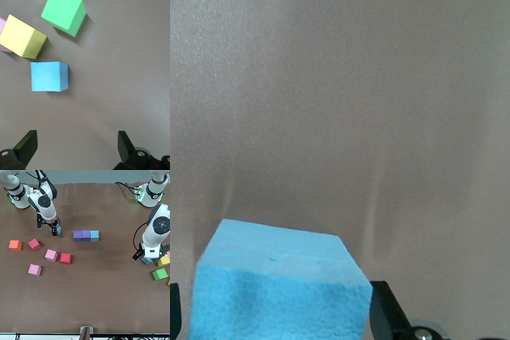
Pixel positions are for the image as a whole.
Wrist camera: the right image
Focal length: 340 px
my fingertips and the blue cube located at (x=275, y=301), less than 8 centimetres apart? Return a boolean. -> true
